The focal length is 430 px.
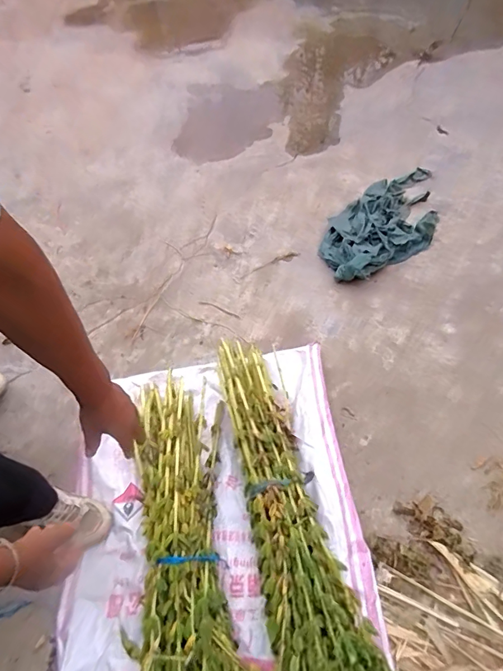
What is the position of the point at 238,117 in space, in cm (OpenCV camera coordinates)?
(-5.3, -91.2, 180.9)

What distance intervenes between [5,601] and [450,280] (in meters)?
1.32

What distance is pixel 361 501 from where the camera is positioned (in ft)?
3.05

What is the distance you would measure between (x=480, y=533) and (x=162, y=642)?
0.65 m

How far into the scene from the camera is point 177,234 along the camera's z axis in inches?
55.76

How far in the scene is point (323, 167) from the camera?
156.4 cm

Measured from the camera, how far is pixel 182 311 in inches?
48.73

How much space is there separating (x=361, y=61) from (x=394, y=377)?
1.93 meters

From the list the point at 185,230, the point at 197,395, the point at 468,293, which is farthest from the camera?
the point at 185,230

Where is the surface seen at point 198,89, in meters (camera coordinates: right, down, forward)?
(-0.226, -1.044, 1.837)

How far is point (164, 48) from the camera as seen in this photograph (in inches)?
88.73

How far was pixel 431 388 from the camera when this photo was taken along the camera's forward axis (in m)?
1.07

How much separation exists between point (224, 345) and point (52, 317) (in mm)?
622

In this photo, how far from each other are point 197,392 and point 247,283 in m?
0.38

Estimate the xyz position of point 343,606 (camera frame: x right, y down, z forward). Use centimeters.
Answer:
(15.3, 44.7, 71.6)

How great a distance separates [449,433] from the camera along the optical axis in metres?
1.00

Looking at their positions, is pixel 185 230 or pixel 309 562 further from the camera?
pixel 185 230

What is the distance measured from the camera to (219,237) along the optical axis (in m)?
1.39

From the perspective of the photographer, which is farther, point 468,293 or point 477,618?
point 468,293

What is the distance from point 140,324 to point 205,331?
196 millimetres

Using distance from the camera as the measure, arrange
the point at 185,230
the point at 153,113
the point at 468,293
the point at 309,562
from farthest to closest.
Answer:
the point at 153,113 > the point at 185,230 > the point at 468,293 > the point at 309,562

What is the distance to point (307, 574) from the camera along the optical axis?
2.424 feet
